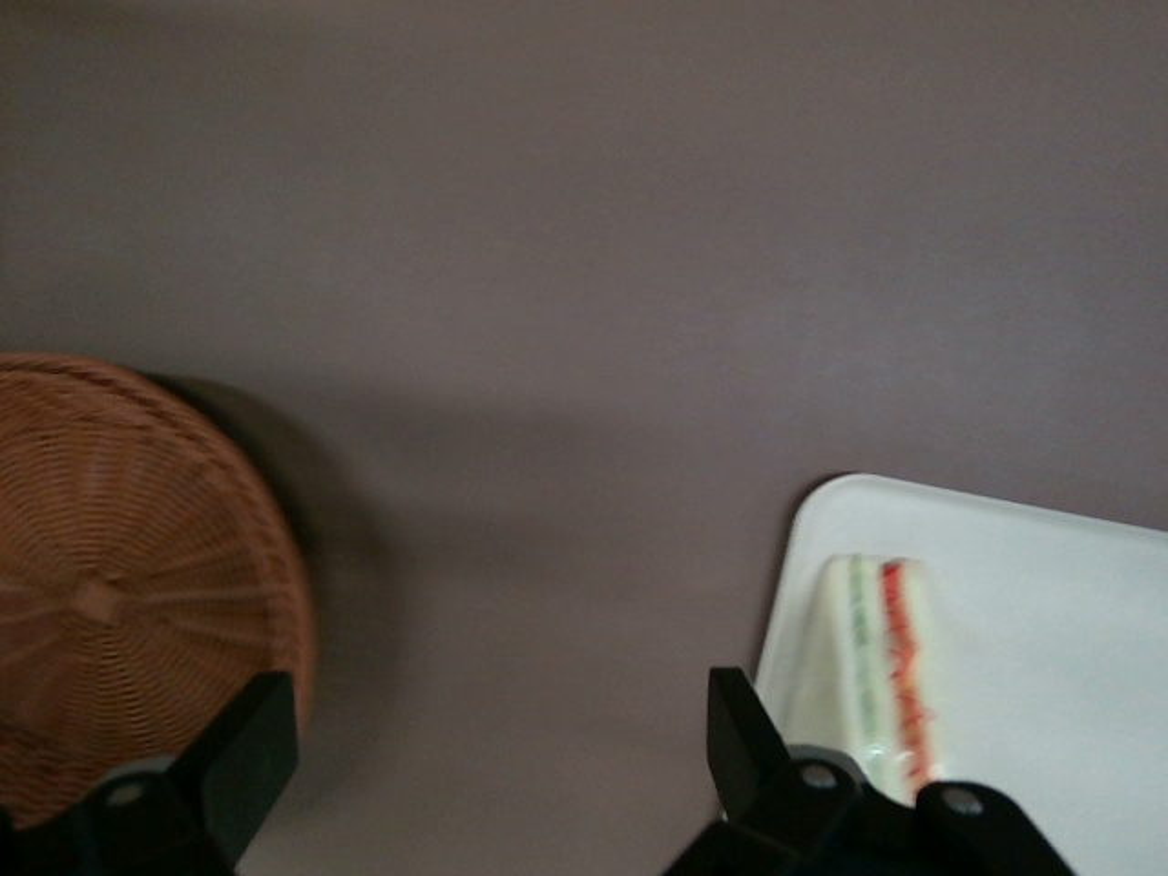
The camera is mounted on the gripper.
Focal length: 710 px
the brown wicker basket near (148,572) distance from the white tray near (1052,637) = 0.518 m
